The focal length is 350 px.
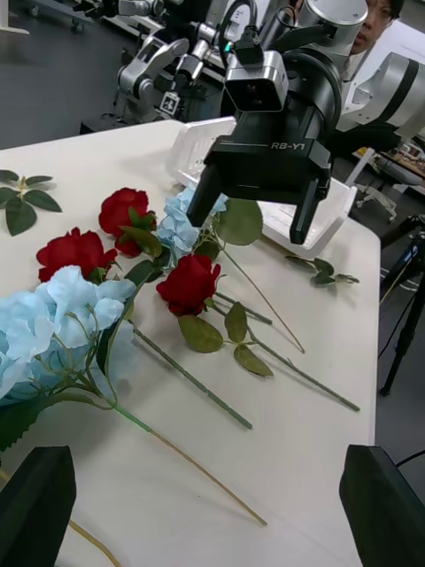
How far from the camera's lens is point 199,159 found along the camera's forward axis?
0.809 meters

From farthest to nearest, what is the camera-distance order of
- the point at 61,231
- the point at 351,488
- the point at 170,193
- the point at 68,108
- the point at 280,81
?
the point at 68,108 → the point at 170,193 → the point at 61,231 → the point at 280,81 → the point at 351,488

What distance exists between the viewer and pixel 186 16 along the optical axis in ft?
6.144

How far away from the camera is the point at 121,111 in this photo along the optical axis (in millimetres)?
3219

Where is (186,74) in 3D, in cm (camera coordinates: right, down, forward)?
(-13.1, -113.1, 186.4)

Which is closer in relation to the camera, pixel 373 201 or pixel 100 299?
pixel 100 299

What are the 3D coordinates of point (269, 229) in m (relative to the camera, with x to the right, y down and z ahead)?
(0.115, -0.107, 0.679)

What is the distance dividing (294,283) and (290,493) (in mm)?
367

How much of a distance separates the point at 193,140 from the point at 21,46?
14.111ft

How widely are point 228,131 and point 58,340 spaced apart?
0.773 m

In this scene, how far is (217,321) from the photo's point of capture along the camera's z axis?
0.485 m

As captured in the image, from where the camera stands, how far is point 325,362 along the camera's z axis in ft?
1.658

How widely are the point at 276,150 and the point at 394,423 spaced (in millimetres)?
1737

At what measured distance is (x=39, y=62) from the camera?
360.0cm

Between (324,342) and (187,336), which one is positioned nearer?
(187,336)

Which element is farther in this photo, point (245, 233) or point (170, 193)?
point (170, 193)

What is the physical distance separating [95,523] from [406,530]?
265 millimetres

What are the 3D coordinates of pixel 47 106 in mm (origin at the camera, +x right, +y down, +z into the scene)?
(-1371, -1488, 2889)

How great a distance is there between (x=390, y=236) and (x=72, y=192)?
1134 mm

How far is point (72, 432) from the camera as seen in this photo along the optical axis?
1.010 feet

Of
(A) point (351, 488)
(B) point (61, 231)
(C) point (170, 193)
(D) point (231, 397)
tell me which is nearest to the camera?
(A) point (351, 488)

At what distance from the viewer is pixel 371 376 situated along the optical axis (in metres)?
0.522

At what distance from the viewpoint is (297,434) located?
15.55 inches
